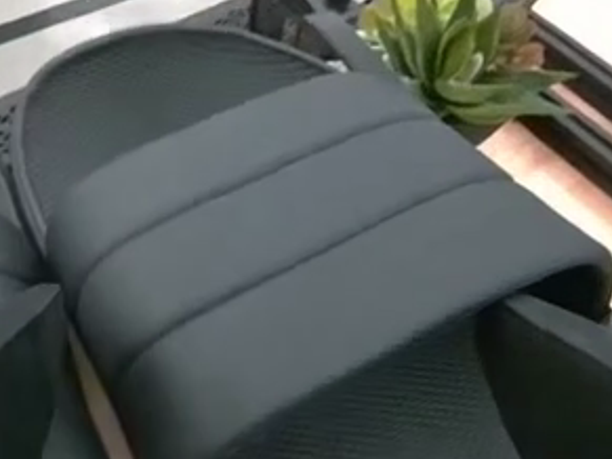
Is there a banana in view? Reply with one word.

No

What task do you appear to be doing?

I appear to be grasping or handling a slide sandal with the gripper.

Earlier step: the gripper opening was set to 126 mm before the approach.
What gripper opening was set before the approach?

126 mm

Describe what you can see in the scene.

A dark grey slide sandal with a wide, ribbed strap fills most of the view. A green succulent-like plant sits behind it, and dark gripper fingers show at the lower left and right edges. The background has some dark items and pale, brightly lit areas.

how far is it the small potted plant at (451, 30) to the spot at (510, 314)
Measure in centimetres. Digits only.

26.5

